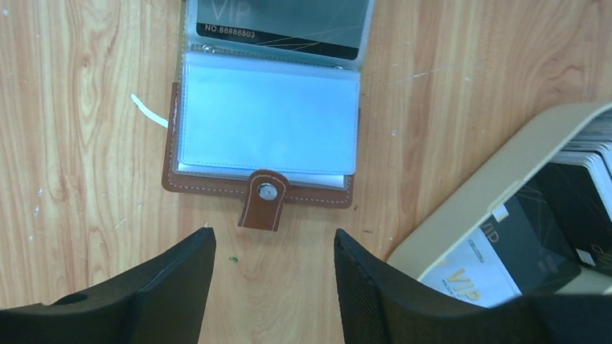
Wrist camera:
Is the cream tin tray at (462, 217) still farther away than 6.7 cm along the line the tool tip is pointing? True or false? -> false
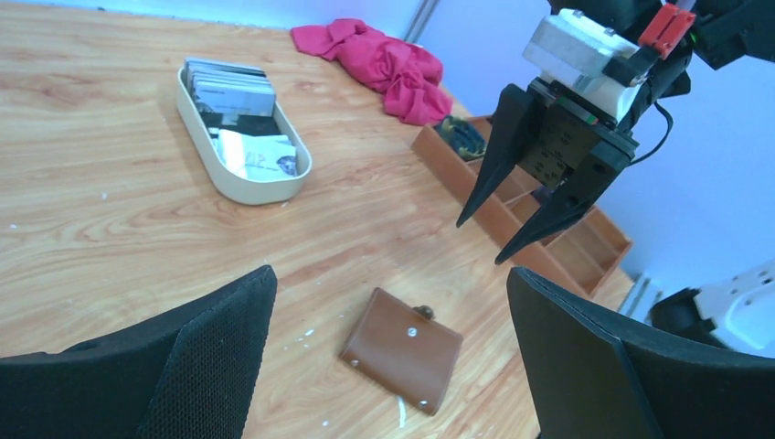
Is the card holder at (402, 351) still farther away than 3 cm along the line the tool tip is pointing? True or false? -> true
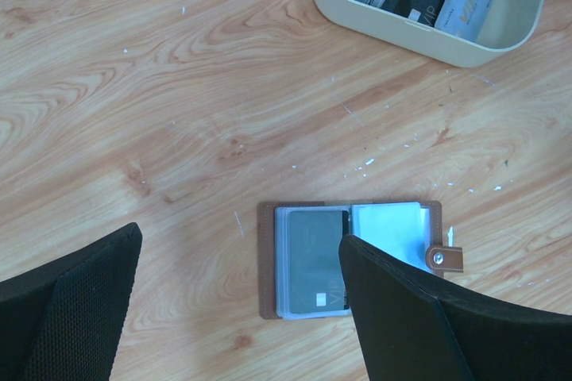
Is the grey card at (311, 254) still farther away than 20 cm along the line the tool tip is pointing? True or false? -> false
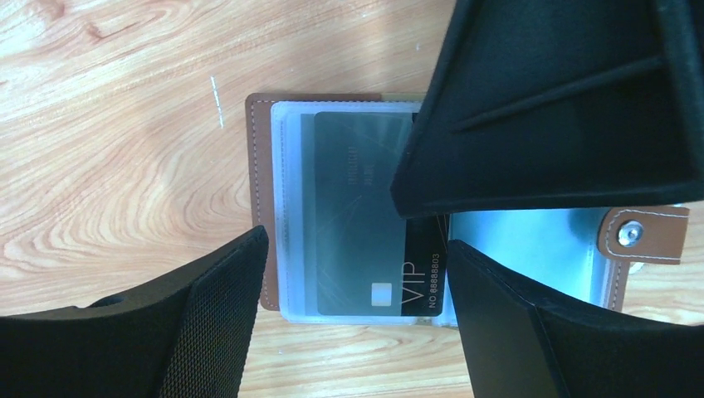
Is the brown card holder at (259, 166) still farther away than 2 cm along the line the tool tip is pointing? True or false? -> true
